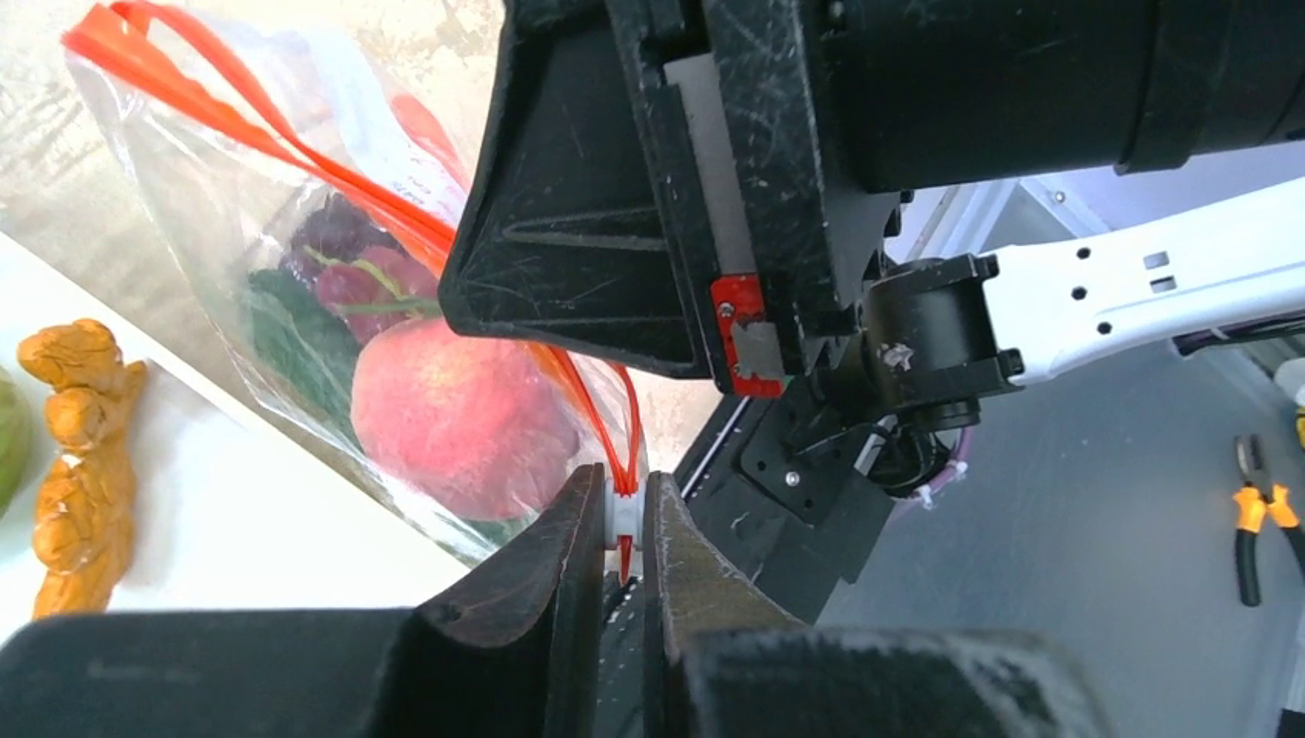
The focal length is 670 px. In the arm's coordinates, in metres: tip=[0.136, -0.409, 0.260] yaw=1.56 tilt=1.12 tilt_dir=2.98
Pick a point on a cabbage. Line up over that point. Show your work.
Cabbage: at (16, 414)
Spot straight below the gripper: (513, 521)
Gap right in the image ~ -0.213 m
Gap up in the image ~ 0.037 m
Image right, in the arm's axes = (cos(yaw), sin(yaw)) = (cos(1.56), sin(1.56)) = (0.011, 1.000)
Image up, in the arm's axes = (-sin(yaw), cos(yaw)) = (-1.000, 0.011)
Move = gap right * image right + gap up * image up = -0.213 * (0.011, 1.000) + 0.037 * (-1.000, 0.011) = (-0.039, -0.213) m
Goal = tip + move = (0.136, -0.409) + (-0.039, -0.213) = (0.097, -0.622) m
Distance to move = sqrt((-0.039)**2 + (-0.213)**2) = 0.217 m
Lined up before moving (within 0.02 m)? 0.217 >= 0.02, so no
